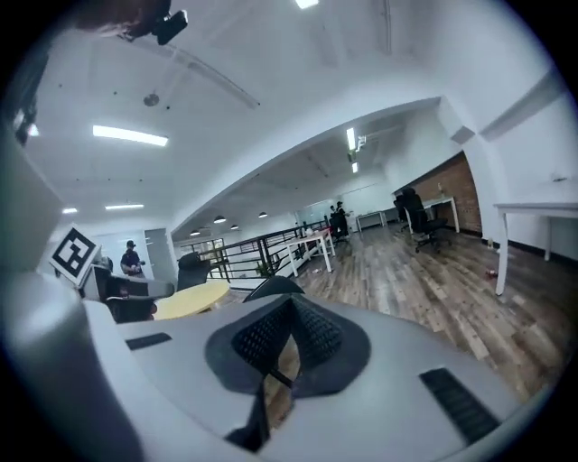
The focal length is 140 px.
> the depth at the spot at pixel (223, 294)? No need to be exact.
724 millimeters
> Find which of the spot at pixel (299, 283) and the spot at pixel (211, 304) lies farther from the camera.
the spot at pixel (299, 283)
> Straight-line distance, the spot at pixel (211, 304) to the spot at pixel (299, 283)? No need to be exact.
2037 millimeters
